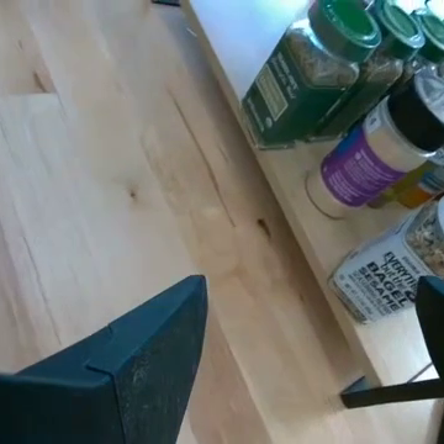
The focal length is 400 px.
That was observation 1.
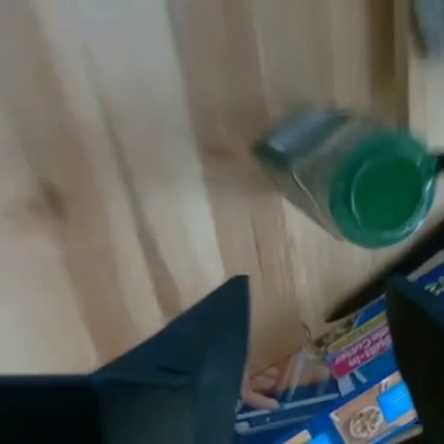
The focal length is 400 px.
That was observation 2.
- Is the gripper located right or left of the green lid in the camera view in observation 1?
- Left.
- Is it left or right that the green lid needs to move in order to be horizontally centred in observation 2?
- Left.
